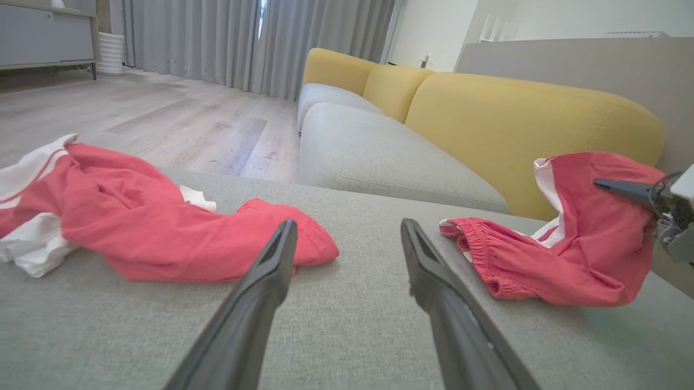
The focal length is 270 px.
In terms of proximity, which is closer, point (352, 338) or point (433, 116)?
point (352, 338)

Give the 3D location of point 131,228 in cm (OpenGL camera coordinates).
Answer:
(-15.4, -1.5, -18.4)

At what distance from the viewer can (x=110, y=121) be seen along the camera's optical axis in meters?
1.40

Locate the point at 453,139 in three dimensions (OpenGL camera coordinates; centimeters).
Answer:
(44.9, 29.1, -111.8)

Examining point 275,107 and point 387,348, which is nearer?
point 387,348

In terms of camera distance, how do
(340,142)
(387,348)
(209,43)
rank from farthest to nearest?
1. (209,43)
2. (340,142)
3. (387,348)

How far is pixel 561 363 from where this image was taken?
0.21m

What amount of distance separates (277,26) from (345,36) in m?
0.78

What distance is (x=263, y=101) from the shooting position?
2.84 m

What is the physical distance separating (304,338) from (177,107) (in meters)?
2.27

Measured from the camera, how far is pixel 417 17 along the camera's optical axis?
93.14 inches

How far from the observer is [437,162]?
79.6 cm

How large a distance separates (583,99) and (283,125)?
1.92 metres

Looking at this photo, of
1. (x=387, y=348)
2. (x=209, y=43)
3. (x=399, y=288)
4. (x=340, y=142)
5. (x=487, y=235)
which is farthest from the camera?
(x=209, y=43)

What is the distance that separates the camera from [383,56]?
10.486 feet

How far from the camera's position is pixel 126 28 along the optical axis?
2690 mm

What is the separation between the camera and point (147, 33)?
9.046 ft

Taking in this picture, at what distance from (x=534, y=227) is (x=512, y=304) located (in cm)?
27.1

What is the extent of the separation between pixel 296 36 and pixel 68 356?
11.753 feet

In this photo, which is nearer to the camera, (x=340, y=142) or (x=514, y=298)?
(x=514, y=298)

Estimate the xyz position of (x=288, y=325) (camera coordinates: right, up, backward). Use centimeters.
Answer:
(-4.2, -8.4, -18.7)

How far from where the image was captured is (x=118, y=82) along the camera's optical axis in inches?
84.96

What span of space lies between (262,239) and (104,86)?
8.815 feet
